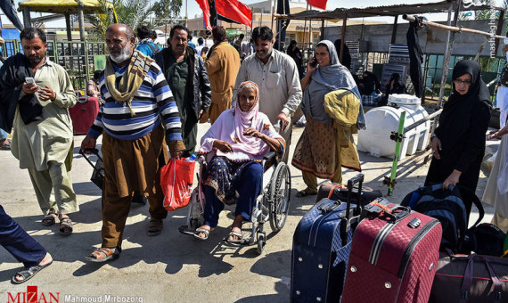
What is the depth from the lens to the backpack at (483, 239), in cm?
265.8
